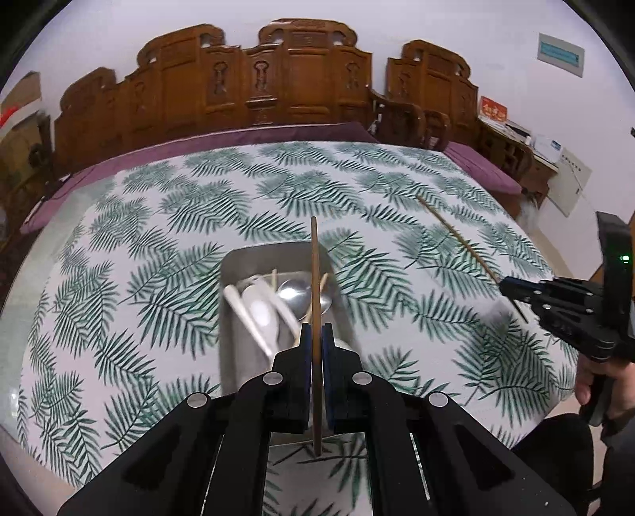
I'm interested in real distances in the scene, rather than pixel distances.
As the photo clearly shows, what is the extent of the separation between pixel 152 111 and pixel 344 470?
159.2 cm

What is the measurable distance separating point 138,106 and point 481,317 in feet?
5.50

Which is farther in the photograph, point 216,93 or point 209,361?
point 216,93

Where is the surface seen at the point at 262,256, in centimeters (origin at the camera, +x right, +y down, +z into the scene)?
(-6.5, -1.6, 28.6)

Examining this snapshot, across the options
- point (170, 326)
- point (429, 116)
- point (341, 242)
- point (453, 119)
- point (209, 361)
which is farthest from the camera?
point (453, 119)

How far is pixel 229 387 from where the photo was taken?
0.19 meters

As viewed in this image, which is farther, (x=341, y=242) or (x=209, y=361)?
(x=341, y=242)

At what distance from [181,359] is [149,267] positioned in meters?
0.17

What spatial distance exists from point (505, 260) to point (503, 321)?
6.20 inches

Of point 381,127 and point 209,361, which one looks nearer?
point 209,361

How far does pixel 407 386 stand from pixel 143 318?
0.33m

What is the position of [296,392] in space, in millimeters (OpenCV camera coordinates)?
(-7, 41, 74)

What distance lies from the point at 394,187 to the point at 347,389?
0.51 metres

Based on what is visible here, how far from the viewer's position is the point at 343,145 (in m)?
0.65

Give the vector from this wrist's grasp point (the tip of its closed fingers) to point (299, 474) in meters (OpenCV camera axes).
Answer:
(-0.016, 0.153, 0.036)

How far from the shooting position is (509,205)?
3.209 ft

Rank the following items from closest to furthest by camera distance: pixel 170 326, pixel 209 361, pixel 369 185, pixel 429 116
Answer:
pixel 209 361, pixel 170 326, pixel 369 185, pixel 429 116

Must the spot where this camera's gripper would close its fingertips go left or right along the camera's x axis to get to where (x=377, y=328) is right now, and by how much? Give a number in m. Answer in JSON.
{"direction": "right", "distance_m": 0.071}

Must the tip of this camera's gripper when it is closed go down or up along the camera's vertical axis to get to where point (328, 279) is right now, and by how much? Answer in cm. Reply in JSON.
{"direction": "up", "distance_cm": 2.4}

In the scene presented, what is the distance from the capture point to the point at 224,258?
0.853ft

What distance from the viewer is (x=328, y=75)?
1001mm

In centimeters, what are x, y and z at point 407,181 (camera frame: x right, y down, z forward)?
(21.6, -21.1, 52.8)

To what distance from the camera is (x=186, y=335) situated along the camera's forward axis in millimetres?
251

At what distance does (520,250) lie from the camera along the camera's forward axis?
0.40 metres

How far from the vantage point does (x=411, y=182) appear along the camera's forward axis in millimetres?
529

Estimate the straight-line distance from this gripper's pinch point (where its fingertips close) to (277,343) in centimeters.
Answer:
12.8

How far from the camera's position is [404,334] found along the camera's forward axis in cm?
27.2
